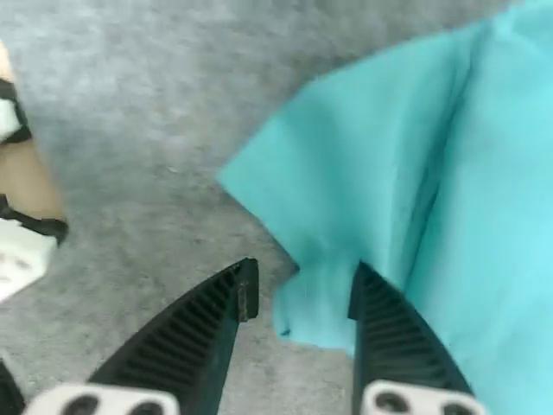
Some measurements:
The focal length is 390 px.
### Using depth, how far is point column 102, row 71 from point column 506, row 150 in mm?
Close to 145 mm.

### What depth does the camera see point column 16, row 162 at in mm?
About 153 mm.

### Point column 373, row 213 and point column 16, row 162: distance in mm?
Around 140 mm.

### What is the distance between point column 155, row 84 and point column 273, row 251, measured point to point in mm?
Somewhere around 82 mm.

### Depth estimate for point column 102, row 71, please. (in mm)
I'd say 137 mm.

